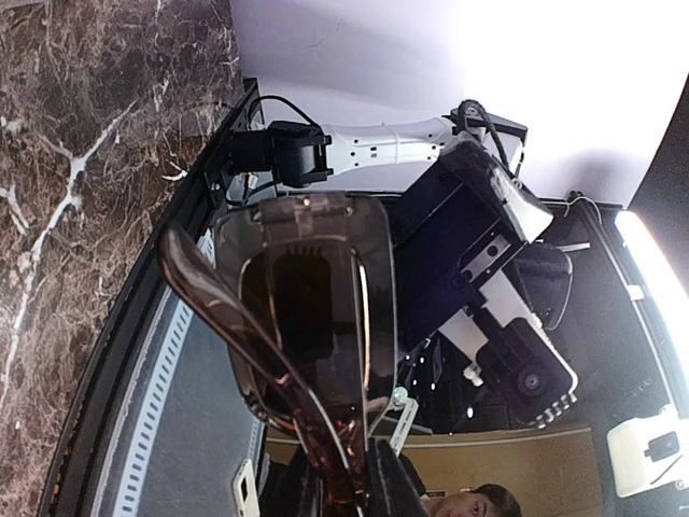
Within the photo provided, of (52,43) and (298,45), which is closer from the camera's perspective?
(52,43)

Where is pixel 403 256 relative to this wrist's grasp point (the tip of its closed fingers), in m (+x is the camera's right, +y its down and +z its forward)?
(0.035, -0.056, 0.112)

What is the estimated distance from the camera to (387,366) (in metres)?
0.092

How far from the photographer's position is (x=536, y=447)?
2248mm

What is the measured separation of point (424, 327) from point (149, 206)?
0.281 metres

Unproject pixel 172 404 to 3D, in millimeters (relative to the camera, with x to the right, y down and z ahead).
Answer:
(-179, 159, 360)

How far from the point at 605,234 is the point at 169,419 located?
2.931ft

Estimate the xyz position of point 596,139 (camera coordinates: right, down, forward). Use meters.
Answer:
(0.585, -0.269, 0.653)

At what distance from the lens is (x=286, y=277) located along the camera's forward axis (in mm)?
86

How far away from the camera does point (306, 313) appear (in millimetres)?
87

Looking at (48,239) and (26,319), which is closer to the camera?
(26,319)

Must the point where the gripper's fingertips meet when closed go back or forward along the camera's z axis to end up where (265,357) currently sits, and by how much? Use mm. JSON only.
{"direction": "back", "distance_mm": 18}

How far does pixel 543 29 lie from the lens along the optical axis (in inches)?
20.13

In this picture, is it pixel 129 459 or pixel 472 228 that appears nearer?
pixel 472 228

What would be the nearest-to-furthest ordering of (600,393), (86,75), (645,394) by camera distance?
(86,75) < (645,394) < (600,393)

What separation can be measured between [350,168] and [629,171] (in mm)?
737

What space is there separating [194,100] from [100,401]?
351mm

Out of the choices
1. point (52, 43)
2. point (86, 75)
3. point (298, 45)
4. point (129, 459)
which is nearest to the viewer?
point (52, 43)

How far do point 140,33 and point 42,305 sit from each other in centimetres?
25.8

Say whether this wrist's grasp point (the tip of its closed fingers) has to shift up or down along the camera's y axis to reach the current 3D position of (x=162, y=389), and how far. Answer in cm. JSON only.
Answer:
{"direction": "down", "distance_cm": 8.0}

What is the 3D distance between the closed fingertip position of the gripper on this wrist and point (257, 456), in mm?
678

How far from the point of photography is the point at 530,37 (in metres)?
0.527

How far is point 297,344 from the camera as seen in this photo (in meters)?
0.085

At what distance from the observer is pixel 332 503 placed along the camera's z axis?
2.74 inches

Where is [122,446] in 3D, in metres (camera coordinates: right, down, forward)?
(-0.188, 0.164, 0.260)

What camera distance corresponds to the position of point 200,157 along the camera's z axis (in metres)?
0.440

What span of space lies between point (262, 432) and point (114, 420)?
507 mm
